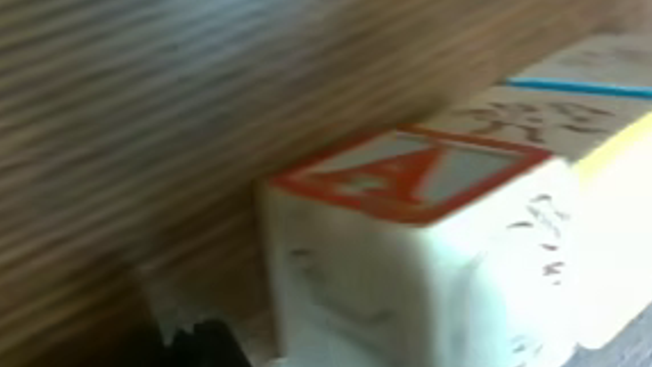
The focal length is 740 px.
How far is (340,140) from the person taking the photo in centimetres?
11.9

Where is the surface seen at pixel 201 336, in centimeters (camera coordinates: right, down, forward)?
(-1.5, 1.8, 8.8)

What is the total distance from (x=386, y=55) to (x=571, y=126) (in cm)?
2.9

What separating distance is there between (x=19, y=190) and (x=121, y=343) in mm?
26

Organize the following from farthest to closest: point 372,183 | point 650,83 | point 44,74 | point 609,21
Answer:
point 609,21, point 650,83, point 372,183, point 44,74

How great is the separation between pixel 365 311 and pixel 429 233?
1.5 centimetres

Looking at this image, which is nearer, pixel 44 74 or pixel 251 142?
pixel 44 74

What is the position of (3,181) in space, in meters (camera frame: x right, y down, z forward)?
(-0.037, 0.000, 0.081)

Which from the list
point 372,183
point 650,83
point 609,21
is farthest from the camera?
point 609,21

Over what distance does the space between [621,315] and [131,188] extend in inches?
3.00

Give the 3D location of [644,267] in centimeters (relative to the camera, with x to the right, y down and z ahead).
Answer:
(4.7, 1.2, 12.5)

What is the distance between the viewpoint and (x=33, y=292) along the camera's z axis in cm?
8.7

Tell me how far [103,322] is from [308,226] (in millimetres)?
30

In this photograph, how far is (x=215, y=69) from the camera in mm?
100

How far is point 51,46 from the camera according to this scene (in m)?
0.082

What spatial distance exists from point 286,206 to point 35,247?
0.035 metres

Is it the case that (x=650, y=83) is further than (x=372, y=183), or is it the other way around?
(x=650, y=83)

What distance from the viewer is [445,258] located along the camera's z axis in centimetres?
9.1

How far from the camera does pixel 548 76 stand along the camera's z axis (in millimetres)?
143

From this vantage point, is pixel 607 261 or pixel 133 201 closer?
pixel 133 201

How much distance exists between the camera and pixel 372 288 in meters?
0.097

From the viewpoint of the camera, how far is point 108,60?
0.288 feet

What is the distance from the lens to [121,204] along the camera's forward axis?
93 millimetres
